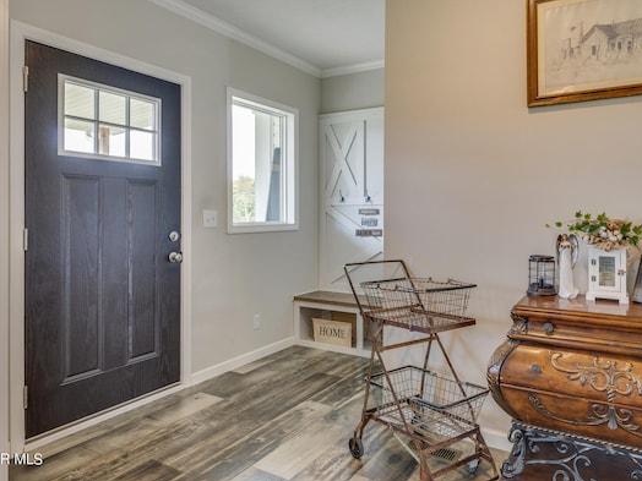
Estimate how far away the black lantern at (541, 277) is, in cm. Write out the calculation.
Edges: (541, 254), (541, 295)
Physical size ≈ 19.7 cm
Size in the image = 295 - 254 = 41 px
Focal length ≈ 430 px
Depth = focal length · physical size / size in the image = 430 · 19.7 / 41 = 206.6 cm
